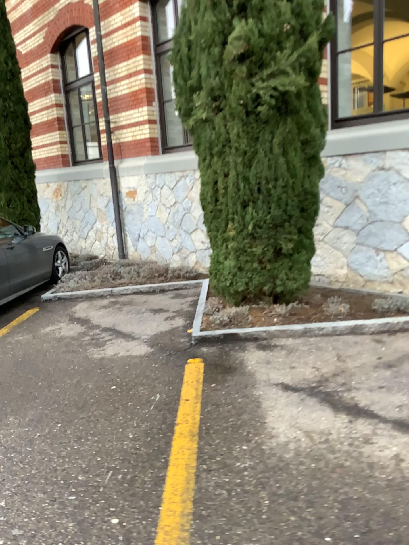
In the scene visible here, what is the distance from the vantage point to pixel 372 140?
15.3 ft

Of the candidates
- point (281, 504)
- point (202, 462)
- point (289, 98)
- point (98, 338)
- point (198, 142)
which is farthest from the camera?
point (98, 338)

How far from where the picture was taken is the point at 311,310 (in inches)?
167

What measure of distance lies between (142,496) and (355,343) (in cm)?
224

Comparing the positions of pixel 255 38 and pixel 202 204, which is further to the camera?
pixel 202 204

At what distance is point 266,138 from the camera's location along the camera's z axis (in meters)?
3.80

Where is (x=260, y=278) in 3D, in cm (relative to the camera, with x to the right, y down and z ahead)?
(53, 12, 421)

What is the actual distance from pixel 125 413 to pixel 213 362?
3.06 feet

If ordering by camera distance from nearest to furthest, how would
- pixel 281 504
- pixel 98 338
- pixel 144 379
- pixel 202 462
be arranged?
pixel 281 504 → pixel 202 462 → pixel 144 379 → pixel 98 338

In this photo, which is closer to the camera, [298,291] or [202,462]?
[202,462]

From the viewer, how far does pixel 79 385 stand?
341 cm

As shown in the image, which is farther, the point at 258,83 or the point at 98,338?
the point at 98,338

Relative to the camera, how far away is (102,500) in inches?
83.1

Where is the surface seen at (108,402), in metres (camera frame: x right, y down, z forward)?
(-0.65, 0.93, 3.09)

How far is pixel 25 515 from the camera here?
81.2 inches

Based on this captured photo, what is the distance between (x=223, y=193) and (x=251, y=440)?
89.9 inches

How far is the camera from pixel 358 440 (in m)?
2.38

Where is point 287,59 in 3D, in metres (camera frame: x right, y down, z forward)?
(0.66, -1.64, 3.56)

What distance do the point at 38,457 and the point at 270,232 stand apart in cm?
258

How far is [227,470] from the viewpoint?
7.36ft

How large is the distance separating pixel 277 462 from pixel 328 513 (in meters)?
0.41

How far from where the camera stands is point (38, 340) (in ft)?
14.7

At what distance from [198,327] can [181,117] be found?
77.0 inches
